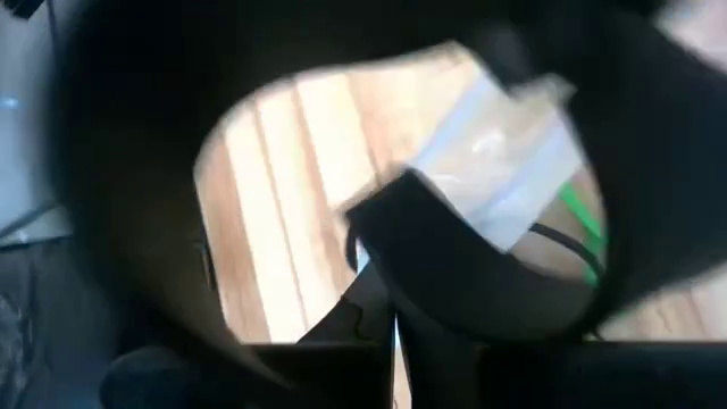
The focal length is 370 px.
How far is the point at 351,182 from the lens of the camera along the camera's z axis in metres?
0.28

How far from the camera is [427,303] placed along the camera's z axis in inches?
2.94

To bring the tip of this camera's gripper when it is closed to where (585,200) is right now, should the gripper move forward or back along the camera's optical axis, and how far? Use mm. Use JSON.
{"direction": "forward", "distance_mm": 93}

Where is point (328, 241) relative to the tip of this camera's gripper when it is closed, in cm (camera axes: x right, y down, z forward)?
(-3.5, 0.9, 17.4)

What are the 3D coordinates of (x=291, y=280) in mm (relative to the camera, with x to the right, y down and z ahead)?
(-56, 61, 300)

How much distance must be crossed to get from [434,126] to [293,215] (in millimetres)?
131

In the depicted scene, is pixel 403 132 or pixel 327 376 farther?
pixel 403 132

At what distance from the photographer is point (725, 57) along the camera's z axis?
0.18 m

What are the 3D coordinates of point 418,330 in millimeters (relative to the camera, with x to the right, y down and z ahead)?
(12, 26, 77)

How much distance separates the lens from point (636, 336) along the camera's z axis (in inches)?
7.53

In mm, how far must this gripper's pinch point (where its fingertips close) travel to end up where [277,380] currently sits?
76

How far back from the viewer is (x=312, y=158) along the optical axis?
0.956ft

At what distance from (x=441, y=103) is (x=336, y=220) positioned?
0.368 feet

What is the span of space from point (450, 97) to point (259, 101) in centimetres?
16.7

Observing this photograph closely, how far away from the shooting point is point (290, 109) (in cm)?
30.3

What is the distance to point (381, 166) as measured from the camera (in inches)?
10.37

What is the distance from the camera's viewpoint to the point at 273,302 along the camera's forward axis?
1.012 ft

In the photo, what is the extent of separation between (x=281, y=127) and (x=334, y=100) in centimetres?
5.5

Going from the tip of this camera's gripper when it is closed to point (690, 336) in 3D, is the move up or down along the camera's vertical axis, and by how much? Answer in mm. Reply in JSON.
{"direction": "down", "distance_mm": 47}

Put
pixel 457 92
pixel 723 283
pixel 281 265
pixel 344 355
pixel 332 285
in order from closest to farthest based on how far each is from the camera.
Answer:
pixel 344 355
pixel 723 283
pixel 457 92
pixel 332 285
pixel 281 265

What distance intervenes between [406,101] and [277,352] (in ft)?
0.79

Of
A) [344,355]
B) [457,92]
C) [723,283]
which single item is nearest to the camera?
[344,355]

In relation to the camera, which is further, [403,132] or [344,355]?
[403,132]

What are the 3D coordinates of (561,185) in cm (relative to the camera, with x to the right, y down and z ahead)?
(11.3, -1.1, 20.7)

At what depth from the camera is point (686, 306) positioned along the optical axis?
0.597ft

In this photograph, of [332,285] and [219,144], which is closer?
[332,285]

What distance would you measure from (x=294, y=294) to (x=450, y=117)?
180mm
